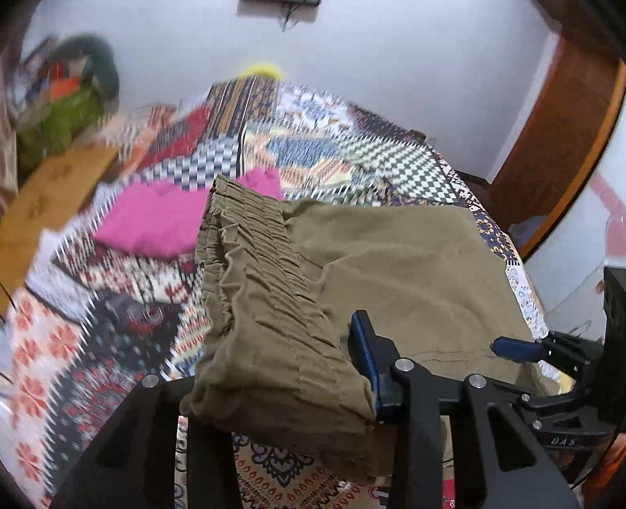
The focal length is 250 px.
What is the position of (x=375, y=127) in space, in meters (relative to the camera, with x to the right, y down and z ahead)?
(0.157, -0.320, 0.556)

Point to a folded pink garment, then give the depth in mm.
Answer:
[159, 221], 262 mm

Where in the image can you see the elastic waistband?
[264, 302]

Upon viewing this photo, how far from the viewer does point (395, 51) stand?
1039 millimetres

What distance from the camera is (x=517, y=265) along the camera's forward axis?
331mm

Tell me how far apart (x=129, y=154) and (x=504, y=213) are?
2.543m

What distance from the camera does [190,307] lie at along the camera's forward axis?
0.171 meters

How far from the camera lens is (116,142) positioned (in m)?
0.521

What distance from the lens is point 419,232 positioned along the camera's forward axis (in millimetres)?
291

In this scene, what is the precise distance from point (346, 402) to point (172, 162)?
44.8cm

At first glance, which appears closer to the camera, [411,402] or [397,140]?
[411,402]

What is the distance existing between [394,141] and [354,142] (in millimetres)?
113

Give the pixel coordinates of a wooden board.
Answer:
(50, 196)

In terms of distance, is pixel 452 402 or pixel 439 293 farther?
pixel 439 293

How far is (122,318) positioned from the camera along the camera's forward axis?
183 millimetres

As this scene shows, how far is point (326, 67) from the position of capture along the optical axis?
1.111 meters

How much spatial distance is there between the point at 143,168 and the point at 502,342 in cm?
59.7

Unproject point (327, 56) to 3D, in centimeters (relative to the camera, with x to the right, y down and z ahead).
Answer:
(7.8, -109.1, 105.7)

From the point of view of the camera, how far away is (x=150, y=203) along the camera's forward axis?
28.5cm

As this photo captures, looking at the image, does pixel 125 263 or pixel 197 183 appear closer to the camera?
pixel 125 263
